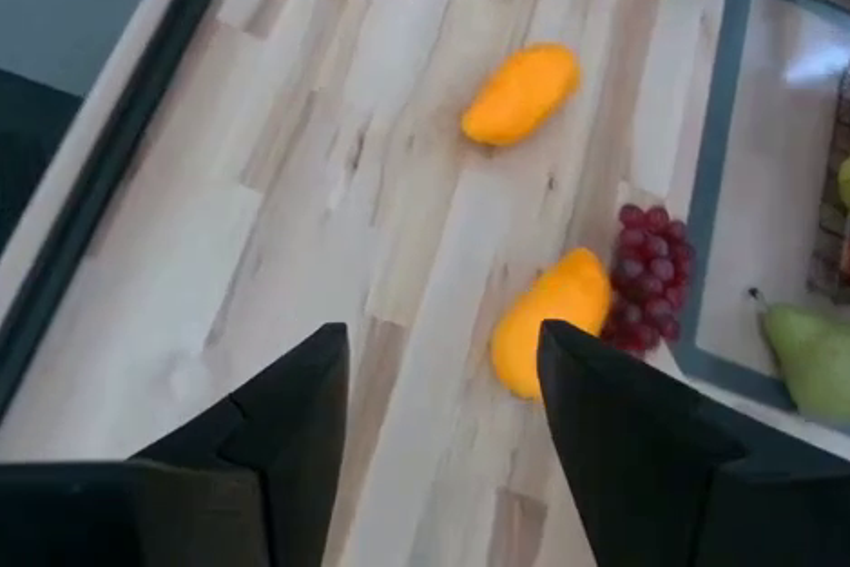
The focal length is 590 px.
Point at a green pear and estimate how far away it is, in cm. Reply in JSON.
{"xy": [841, 357], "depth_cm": 41.5}
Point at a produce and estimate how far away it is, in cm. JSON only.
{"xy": [522, 95], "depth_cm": 43.5}
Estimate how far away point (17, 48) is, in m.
1.239
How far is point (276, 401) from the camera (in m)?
0.073
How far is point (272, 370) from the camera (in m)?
0.084
